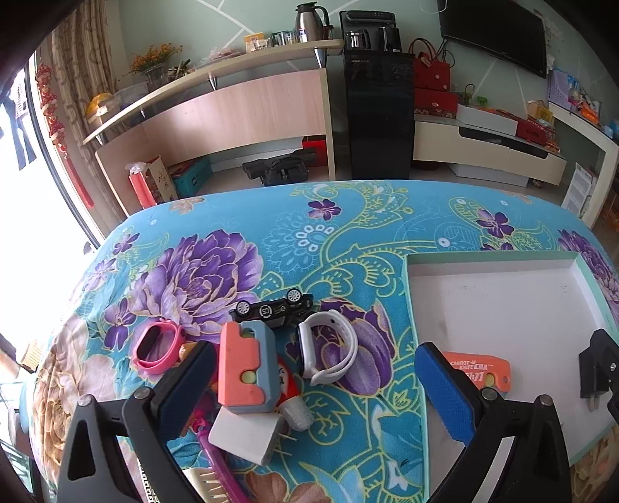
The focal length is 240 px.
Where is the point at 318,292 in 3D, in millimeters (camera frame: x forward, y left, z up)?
(229, -5, -19)

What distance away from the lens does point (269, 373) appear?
14.5 cm

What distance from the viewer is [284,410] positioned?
5.78 inches

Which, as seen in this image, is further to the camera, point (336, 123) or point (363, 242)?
point (336, 123)

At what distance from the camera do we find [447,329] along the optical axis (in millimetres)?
182

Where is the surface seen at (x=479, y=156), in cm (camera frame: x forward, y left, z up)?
(98.8, -94.1, 66.1)

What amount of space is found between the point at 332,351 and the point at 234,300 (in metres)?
0.11

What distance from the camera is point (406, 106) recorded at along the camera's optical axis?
2.833 feet

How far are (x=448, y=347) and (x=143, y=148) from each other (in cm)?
174.5

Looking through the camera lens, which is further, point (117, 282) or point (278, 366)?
point (117, 282)

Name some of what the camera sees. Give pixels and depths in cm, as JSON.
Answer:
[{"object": "small glue tube", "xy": [293, 406], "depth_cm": 14.8}, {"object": "white charger", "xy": [243, 435], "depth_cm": 12.6}, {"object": "black toy car", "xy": [272, 308], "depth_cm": 19.0}, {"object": "orange-and-blue toy knife", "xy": [246, 366], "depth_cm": 14.6}, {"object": "pink comb", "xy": [217, 464], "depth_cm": 11.6}, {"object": "pink watch", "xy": [156, 346], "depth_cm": 20.2}]

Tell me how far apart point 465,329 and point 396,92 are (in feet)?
3.66

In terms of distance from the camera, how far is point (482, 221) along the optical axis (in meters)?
0.26

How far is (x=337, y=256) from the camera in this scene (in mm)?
253

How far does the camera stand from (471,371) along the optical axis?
0.439 ft

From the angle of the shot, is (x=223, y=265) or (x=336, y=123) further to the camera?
(x=336, y=123)

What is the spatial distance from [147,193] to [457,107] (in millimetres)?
1835

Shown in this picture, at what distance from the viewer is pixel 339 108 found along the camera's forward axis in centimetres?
109.1
